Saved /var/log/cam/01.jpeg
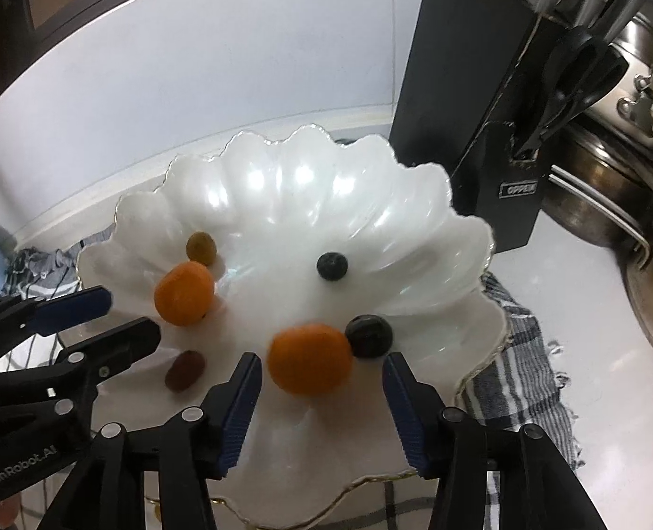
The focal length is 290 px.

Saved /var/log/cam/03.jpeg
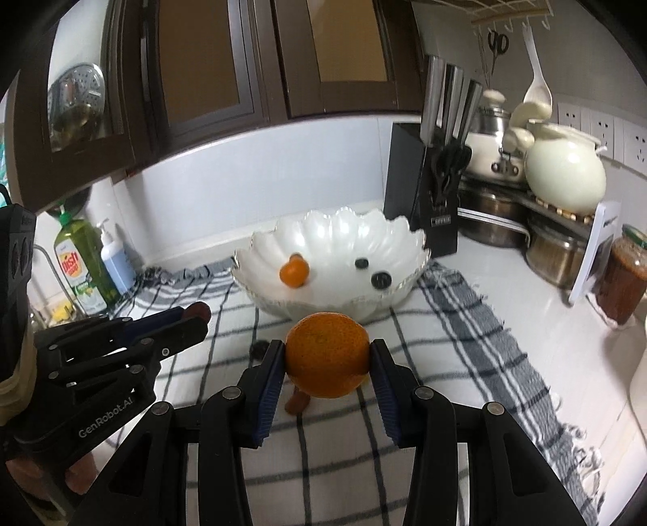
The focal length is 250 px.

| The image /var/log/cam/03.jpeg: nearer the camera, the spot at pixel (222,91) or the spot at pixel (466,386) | spot at pixel (466,386) |
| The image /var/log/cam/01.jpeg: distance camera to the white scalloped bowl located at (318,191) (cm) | 24.5 |
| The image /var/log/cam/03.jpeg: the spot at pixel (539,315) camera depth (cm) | 25.9 |
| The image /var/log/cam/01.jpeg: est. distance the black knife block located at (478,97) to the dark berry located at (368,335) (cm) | 15.6 |
